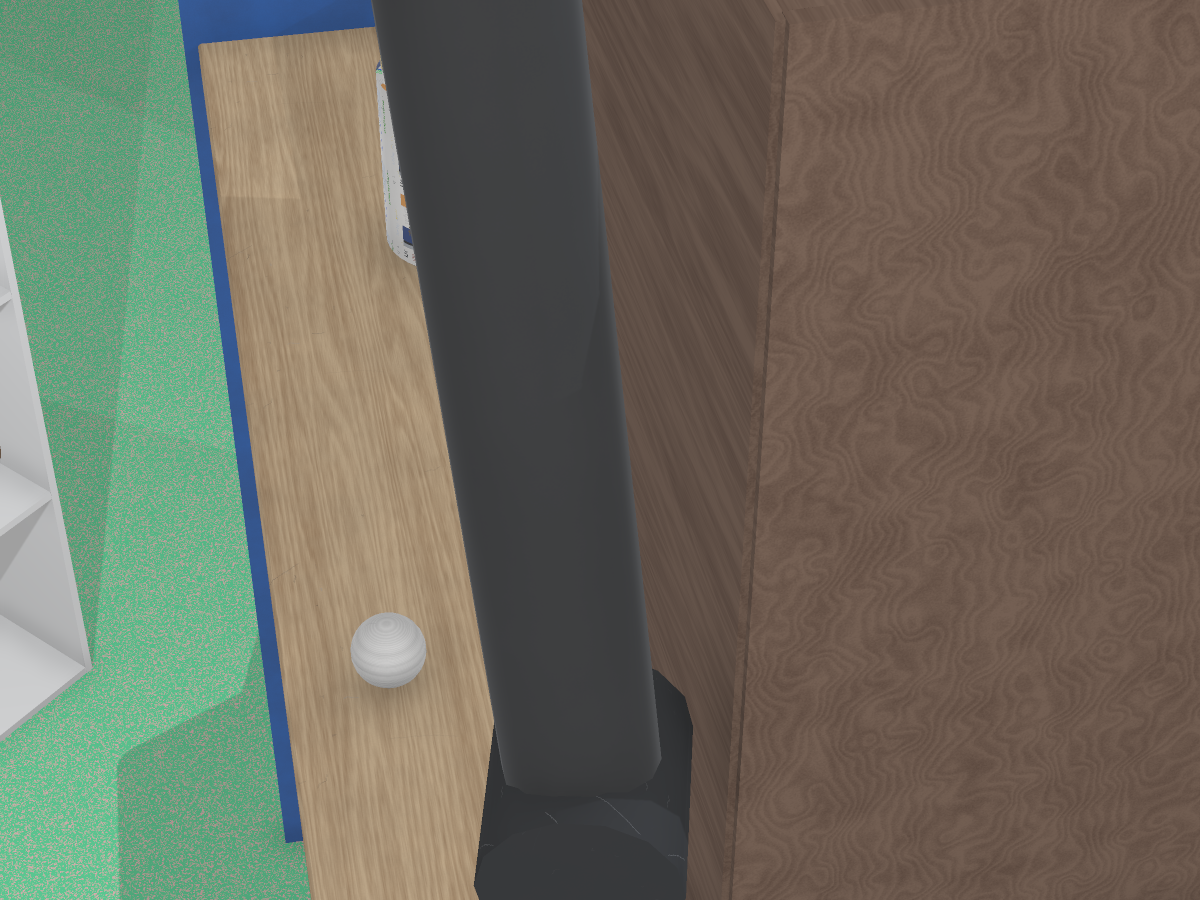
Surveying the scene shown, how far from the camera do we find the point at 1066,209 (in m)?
0.844

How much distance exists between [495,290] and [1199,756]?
0.474 meters

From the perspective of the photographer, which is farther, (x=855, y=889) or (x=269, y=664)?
(x=269, y=664)

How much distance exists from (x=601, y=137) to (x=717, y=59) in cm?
21.7

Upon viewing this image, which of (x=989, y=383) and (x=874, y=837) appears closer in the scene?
(x=989, y=383)

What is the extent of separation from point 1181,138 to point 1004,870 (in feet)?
1.309

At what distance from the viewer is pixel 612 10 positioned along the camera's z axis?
39.22 inches

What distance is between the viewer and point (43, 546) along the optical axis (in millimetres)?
2417

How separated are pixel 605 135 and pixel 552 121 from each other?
320 millimetres

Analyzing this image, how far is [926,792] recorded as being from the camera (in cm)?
104.4

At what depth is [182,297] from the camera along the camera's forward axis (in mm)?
2998

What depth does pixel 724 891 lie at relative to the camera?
1062 millimetres

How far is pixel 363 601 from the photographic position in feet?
4.318

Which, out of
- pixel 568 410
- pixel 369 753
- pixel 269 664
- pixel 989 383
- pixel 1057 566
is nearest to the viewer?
pixel 568 410

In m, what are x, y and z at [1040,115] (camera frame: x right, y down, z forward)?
(0.150, -0.114, 0.814)

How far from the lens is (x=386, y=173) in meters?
1.511

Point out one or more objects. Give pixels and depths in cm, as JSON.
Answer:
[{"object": "ball", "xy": [388, 650], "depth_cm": 124.1}]

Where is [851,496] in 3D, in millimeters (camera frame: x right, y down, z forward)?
(96, 18, 912)
